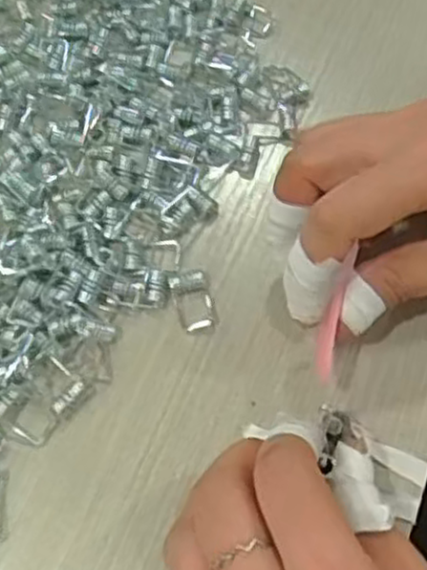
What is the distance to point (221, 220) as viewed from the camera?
12.08 inches

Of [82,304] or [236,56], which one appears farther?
[236,56]

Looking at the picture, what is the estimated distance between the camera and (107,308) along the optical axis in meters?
0.292

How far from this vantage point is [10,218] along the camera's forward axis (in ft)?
1.004

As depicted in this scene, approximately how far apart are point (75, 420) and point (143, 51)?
0.166 m

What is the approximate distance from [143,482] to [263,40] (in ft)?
0.663

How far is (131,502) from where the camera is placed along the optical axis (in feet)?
0.885

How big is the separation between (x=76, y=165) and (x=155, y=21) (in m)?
0.085

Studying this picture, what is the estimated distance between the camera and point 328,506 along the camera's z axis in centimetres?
20.5

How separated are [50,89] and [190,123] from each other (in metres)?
0.068

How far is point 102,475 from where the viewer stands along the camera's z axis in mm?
274

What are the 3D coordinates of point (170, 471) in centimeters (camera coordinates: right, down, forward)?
(-1.5, 6.3, 27.2)

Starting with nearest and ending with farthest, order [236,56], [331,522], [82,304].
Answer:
1. [331,522]
2. [82,304]
3. [236,56]

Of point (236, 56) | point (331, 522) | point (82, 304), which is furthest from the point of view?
point (236, 56)

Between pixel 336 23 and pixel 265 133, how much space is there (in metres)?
0.080

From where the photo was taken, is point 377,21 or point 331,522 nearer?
point 331,522

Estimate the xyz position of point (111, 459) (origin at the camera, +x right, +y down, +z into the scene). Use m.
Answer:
(-0.036, 0.060, 0.276)

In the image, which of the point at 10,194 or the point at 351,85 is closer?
the point at 10,194

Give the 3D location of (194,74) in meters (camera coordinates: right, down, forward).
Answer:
(-0.009, -0.097, 0.332)

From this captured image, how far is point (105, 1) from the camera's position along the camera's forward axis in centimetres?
34.7

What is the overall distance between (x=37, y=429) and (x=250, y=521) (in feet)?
0.338

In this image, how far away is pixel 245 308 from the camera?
293mm

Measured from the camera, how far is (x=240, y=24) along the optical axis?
34.3cm
